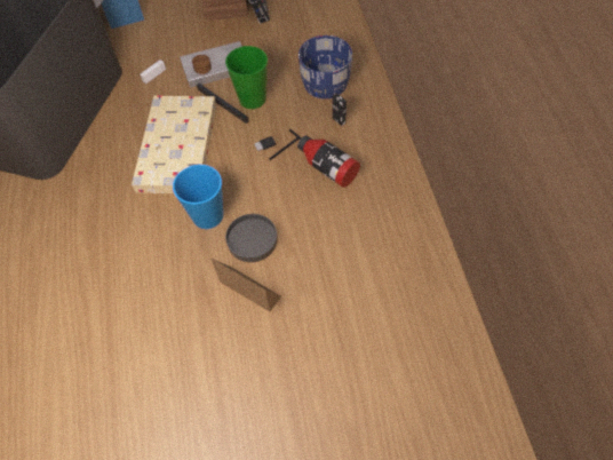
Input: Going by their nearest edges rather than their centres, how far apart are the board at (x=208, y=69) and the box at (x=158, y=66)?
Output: 4 centimetres
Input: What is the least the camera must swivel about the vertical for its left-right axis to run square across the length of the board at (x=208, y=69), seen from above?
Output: 74°
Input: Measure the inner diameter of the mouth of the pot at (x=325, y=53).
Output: 10 centimetres
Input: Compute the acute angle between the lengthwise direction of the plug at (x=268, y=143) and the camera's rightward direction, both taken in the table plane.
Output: 26°
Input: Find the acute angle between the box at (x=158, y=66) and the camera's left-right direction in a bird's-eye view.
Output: 49°
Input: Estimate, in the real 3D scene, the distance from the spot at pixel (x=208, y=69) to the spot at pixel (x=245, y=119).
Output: 15 centimetres
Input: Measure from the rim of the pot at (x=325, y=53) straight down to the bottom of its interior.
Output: 7 centimetres
